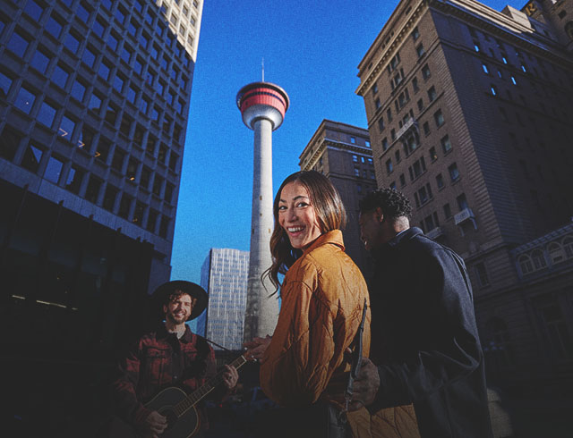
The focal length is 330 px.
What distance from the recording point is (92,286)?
17312 mm

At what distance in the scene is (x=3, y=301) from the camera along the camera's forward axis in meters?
13.1

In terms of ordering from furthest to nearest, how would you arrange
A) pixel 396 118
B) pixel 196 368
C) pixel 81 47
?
pixel 396 118
pixel 81 47
pixel 196 368

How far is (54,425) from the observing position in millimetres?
12422

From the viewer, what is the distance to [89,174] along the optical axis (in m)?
20.5

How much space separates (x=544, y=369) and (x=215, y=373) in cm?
2424

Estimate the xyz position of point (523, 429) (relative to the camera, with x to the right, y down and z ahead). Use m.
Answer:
(7.44, 6.63, 10.27)

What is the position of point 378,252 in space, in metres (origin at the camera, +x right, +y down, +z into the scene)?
(0.72, 0.26, 2.57)

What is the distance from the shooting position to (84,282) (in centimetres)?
1700

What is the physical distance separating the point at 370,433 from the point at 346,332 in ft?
1.75

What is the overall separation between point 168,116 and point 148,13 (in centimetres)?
962

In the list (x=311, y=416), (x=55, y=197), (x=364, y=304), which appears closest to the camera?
(x=311, y=416)

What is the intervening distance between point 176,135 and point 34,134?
1234cm

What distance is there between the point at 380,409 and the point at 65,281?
1870 cm

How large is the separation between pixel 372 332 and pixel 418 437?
21.3 inches

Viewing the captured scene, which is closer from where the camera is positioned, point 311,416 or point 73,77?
point 311,416

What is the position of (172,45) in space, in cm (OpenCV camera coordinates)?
(-1092, -1666, 3127)

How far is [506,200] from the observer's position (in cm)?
2623

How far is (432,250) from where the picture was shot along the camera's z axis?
1.93 metres

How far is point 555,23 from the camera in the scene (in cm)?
5197

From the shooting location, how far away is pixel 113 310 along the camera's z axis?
17953 millimetres

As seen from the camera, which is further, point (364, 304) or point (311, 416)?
point (364, 304)

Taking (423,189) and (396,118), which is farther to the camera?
(396,118)
